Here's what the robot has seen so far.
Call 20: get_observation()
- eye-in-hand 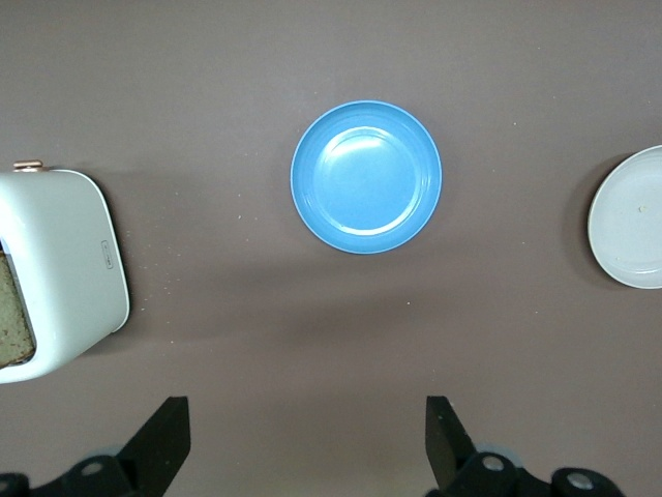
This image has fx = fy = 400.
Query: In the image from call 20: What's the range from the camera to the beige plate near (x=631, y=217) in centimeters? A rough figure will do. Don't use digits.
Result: Fifty-six centimetres.
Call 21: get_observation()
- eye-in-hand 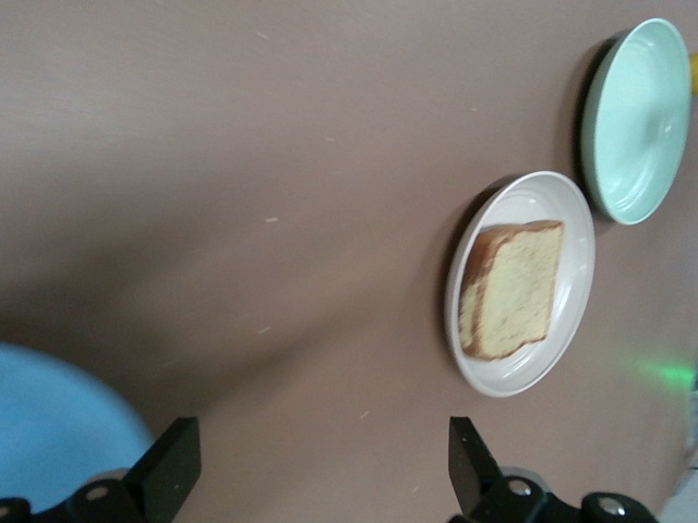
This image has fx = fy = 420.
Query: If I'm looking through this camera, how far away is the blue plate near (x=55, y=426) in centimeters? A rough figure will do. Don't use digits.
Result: Nineteen centimetres.
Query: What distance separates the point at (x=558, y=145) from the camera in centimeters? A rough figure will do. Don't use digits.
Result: Thirty-nine centimetres.
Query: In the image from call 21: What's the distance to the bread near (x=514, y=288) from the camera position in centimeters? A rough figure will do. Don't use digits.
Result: Thirty-four centimetres.
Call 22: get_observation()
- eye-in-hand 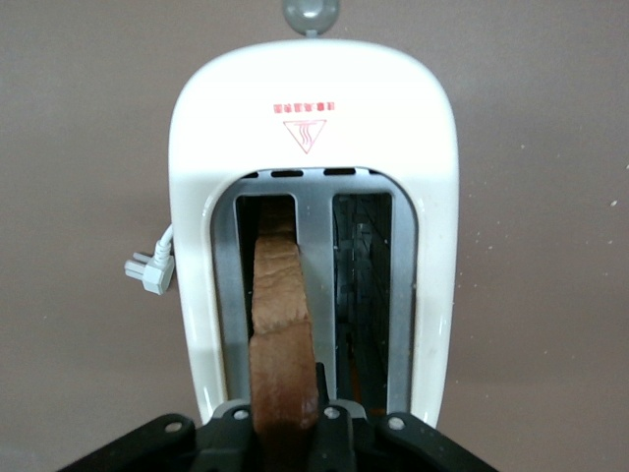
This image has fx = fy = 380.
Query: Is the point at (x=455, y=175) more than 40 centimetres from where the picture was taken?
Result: No.
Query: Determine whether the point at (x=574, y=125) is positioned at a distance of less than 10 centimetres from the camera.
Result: No.
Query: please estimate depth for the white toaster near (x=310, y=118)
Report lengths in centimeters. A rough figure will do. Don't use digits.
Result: Fifteen centimetres.
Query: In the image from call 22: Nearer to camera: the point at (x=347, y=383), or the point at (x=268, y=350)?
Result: The point at (x=268, y=350).
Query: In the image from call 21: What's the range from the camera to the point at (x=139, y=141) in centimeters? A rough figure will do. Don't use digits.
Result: Twenty centimetres.
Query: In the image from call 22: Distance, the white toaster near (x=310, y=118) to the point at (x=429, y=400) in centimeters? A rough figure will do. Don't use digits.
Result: Fourteen centimetres.
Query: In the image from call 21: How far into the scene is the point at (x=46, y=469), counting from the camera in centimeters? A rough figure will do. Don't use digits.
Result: Twenty centimetres.
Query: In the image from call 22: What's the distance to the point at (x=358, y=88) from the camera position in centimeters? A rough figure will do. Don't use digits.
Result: Fourteen centimetres.
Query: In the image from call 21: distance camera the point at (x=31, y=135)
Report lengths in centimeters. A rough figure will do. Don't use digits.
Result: Eighteen centimetres.
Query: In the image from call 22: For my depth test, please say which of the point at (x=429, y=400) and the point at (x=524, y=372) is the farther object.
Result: The point at (x=524, y=372).
